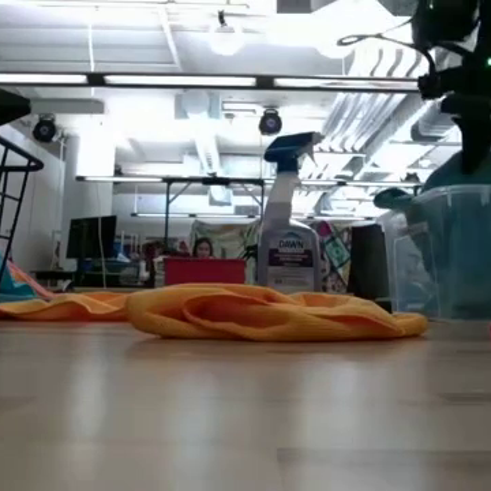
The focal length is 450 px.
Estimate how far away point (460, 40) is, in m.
0.56
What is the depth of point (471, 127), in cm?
56.2
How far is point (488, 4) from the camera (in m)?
0.51
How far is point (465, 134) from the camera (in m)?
0.56
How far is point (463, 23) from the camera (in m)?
0.54
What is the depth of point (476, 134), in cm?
56.2
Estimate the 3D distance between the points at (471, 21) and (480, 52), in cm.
4.4
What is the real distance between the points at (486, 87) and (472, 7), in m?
0.10
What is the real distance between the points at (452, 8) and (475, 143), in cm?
16.4
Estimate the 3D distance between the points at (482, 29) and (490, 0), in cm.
3.0
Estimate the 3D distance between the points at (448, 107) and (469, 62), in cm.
8.7
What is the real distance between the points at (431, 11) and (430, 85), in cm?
8.8
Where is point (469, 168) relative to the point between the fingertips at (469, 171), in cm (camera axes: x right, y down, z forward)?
-0.3, -0.3, -0.6
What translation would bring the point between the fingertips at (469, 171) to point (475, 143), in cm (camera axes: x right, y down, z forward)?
-0.6, -3.0, -2.5
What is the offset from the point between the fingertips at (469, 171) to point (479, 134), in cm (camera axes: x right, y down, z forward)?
-0.4, -4.1, -3.1
